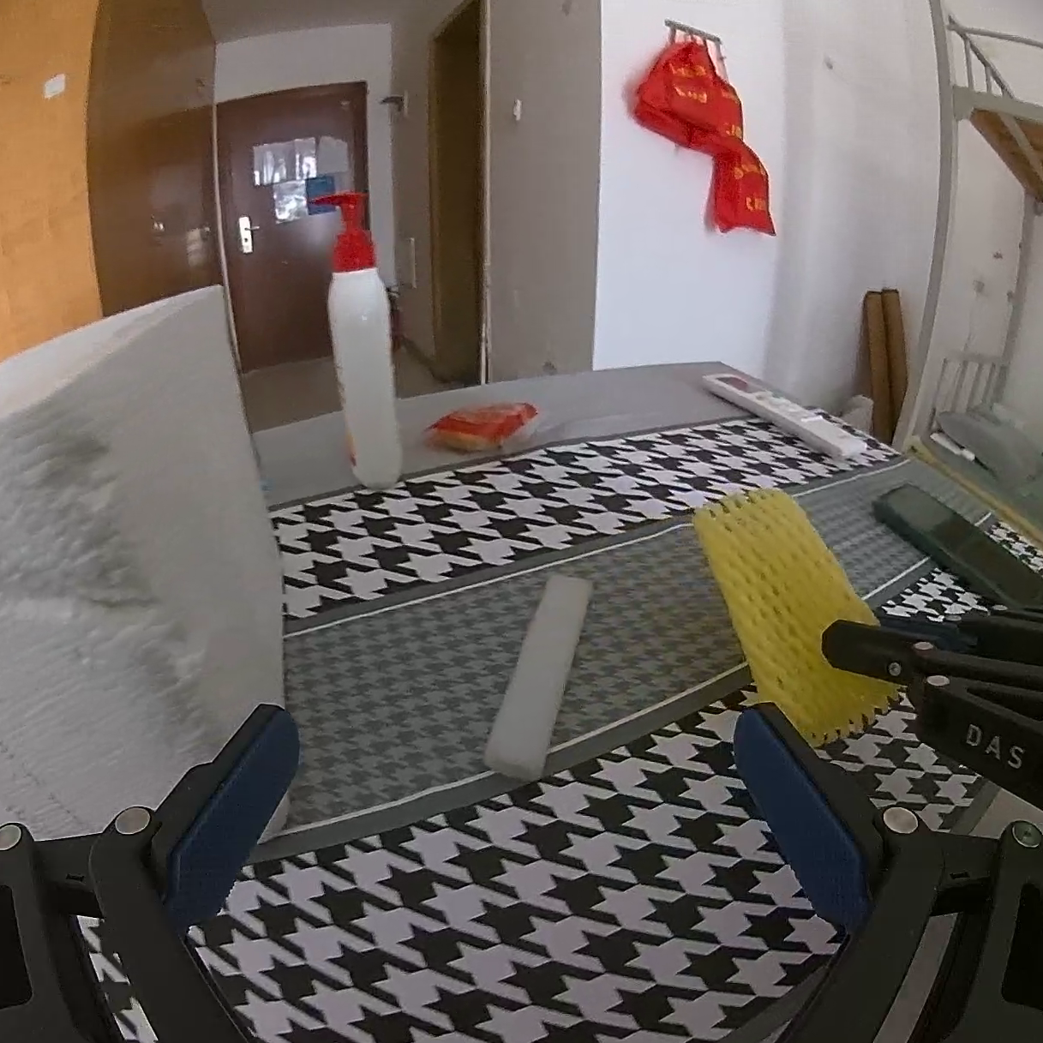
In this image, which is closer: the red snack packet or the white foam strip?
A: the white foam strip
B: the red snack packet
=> A
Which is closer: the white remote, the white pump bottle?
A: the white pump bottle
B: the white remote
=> A
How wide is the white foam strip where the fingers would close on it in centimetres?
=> 2.2cm
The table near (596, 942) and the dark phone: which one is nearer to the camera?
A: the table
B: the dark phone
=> A
